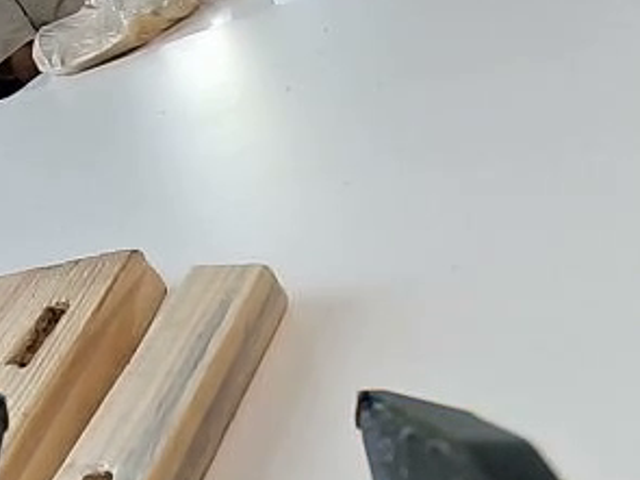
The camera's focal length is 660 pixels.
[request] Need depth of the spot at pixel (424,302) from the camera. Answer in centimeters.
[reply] approximately 20.7 cm
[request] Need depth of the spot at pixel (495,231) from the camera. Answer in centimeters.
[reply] approximately 22.3 cm
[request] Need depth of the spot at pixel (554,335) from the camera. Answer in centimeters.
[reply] approximately 17.9 cm
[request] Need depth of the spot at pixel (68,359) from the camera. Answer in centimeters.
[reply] approximately 19.3 cm
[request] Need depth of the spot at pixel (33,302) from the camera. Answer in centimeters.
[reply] approximately 22.8 cm
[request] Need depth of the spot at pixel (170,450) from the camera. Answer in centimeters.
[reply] approximately 16.1 cm
